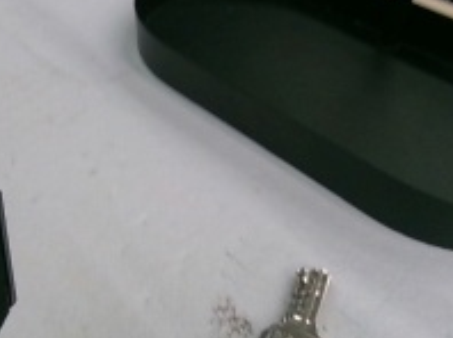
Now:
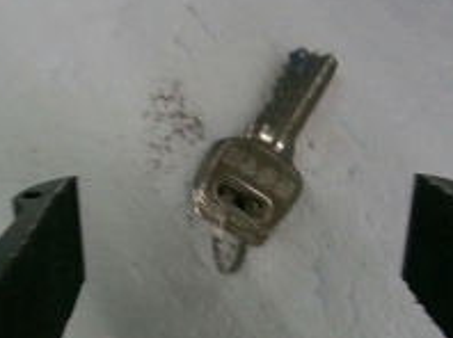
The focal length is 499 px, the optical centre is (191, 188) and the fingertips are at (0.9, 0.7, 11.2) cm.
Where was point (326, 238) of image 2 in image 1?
out of view
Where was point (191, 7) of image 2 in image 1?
[228, 253]
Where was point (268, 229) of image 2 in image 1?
out of view
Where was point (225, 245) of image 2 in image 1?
out of view
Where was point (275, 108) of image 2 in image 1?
[296, 304]
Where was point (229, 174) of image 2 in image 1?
out of view
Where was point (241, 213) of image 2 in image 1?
out of view
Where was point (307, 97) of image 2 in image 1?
[316, 294]
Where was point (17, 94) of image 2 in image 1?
[122, 317]
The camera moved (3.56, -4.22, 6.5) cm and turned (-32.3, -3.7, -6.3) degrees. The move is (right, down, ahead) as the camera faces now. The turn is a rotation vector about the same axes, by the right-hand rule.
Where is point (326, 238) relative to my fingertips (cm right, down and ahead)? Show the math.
In image 1: out of view, so can't triangulate
Depth by eye: about 13.7 cm
Right of the camera = (x - centre x) * depth / focal length = (326 - 191) * 13.7 / 499 = 3.7 cm
Down from the camera = (y - centre y) * depth / focal length = (238 - 188) * 13.7 / 499 = 1.4 cm
Offset = (right, down, depth) - fingertips = (3.7, 1.4, 13.7) - (0.9, 0.7, 11.2) = (2.8, 0.7, 2.5) cm
Between the fingers? no
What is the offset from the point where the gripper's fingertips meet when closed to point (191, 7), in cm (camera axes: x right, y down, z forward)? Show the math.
In image 1: (228, 253)
Lens distortion: small
With the camera's turn undone = (228, 253) rotated by (32.3, 3.7, 6.3) degrees = (275, -37)
Parallax in x = 275 - 191 = 84 px
Pixels from centre = 275 - 191 = 84 px
Depth = (focal length * move right - pixels from centre * move ahead) / parallax = (499 * 3.56 - 84 * 6.5) / 84 = (1776.44 - 546) / 84 = 1230.44 / 84 = 14.6 cm
Right of the camera = (x - centre x) * depth / focal length = (191 - 191) * 14.6 / 499 = 0.0 cm
Down from the camera = (y - centre y) * depth / focal length = (7 - 188) * 14.6 / 499 = -5.3 cm
Offset = (right, down, depth) - fingertips = (0.0, -5.3, 14.6) - (0.9, 0.7, 11.2) = (-0.9, -6.0, 3.4) cm
Between the fingers? no
